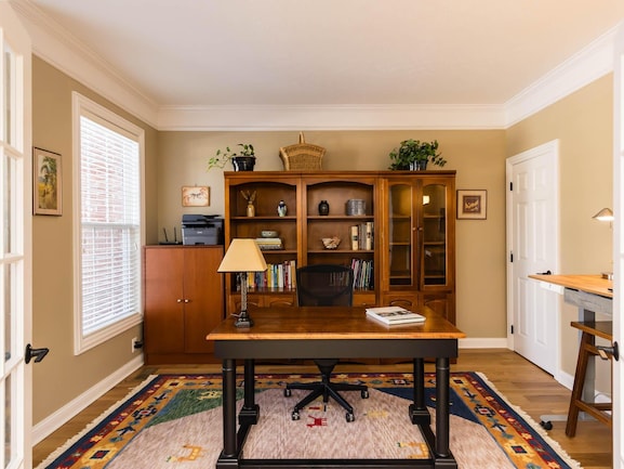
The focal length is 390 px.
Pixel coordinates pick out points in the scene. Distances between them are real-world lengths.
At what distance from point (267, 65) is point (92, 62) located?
133 cm

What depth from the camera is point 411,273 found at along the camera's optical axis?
3.90 m

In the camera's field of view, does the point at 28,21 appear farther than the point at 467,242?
No

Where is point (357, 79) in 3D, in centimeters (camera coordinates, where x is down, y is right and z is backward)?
(-137, 40, -346)

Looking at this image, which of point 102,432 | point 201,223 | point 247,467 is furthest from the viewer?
point 201,223

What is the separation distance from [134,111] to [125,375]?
2445 mm

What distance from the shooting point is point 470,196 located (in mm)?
4282

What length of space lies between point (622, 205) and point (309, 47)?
230cm

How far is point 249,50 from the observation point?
9.52 ft

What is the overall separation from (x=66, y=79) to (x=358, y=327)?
2.63 metres

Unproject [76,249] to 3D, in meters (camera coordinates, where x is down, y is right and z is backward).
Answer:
(0.11, -1.72, -2.87)

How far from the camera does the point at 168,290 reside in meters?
3.83

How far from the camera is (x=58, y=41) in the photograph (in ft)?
8.67

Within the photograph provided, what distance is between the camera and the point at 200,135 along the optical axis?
14.1 ft

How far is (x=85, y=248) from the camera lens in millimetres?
3050

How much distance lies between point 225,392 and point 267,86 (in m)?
2.68

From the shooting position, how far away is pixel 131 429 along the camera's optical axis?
2.59 metres

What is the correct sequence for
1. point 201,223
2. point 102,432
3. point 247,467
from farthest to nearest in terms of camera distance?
point 201,223
point 102,432
point 247,467

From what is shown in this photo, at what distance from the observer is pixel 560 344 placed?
3.35 m

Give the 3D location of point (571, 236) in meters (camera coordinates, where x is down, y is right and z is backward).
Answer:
(0.02, 2.14, -3.22)

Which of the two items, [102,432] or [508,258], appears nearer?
[102,432]

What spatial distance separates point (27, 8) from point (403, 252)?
135 inches

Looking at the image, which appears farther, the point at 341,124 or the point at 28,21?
the point at 341,124
